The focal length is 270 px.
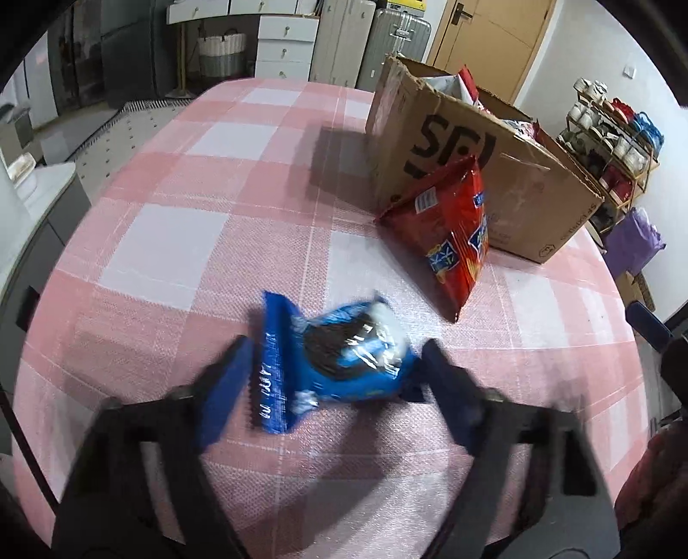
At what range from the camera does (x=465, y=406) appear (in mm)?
83

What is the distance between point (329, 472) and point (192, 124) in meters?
0.381

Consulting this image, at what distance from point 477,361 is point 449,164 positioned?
0.133m

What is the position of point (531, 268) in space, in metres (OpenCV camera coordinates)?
(0.209, -0.001, 0.231)

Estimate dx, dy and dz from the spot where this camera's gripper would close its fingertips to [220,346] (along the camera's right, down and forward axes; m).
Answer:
(-0.065, 0.008, 0.003)

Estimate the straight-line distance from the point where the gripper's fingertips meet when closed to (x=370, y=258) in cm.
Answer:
7.9

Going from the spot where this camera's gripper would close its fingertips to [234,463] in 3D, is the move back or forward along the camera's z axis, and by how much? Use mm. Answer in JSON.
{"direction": "back", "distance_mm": 32}

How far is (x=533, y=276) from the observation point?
0.225 m

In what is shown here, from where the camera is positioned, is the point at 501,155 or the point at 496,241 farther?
the point at 496,241

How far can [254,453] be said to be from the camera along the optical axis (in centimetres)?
10.5

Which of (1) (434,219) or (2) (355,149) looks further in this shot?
(2) (355,149)

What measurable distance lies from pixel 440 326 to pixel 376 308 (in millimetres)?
67

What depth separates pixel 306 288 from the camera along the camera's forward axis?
167 mm

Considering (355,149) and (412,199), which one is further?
(355,149)

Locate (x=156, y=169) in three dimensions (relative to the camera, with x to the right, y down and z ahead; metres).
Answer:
(-0.181, -0.100, 0.207)

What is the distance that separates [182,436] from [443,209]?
17.5cm

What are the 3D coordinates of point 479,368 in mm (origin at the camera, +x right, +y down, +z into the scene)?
(97, 68, 155)

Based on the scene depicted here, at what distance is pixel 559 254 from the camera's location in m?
0.269

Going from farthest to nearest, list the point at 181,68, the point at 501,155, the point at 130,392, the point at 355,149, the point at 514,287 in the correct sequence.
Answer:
the point at 181,68, the point at 355,149, the point at 514,287, the point at 501,155, the point at 130,392

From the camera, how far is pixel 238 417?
0.373ft

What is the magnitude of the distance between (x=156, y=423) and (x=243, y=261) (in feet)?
0.414

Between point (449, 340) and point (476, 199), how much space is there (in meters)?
0.094

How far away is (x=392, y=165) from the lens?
6.97 inches

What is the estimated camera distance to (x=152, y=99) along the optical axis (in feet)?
4.306

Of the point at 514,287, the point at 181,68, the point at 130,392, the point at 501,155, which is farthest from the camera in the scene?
the point at 181,68

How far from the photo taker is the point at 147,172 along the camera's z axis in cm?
20.2

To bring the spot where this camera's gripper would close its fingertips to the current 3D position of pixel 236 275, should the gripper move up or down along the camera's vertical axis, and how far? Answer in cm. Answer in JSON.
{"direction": "up", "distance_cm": 3.1}
